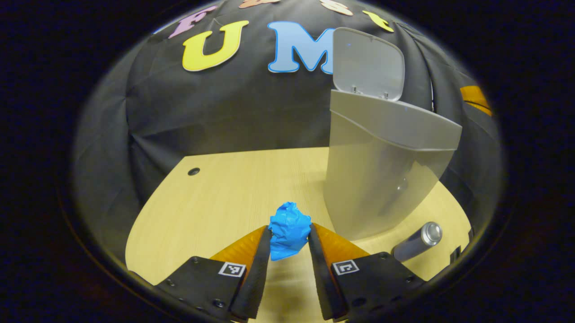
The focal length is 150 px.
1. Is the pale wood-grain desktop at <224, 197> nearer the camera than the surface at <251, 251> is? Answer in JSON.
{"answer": false}
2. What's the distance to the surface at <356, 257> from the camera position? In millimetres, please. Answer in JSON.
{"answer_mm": 72}
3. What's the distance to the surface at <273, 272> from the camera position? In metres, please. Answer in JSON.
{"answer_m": 0.201}
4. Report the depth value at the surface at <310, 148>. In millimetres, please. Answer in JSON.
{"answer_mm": 663}
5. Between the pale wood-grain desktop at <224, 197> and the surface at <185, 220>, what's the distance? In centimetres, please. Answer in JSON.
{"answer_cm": 15.1}
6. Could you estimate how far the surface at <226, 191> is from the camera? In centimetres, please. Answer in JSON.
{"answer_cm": 41.7}
